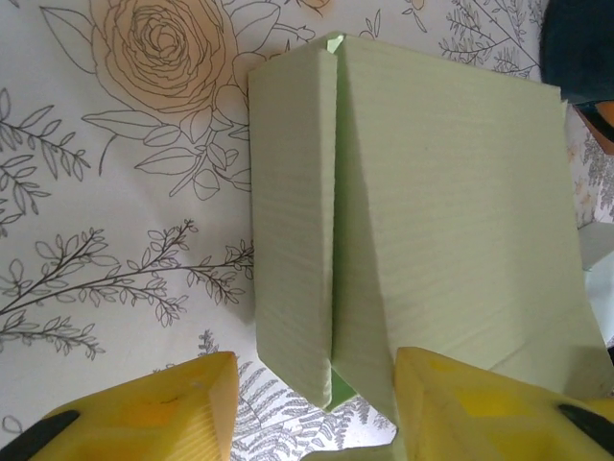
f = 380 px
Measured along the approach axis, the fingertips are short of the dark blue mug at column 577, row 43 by 17.8 centimeters.
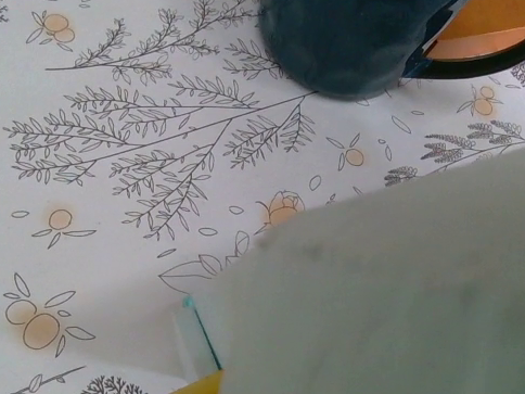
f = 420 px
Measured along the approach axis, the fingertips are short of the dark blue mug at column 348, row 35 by 11.8 centimeters.
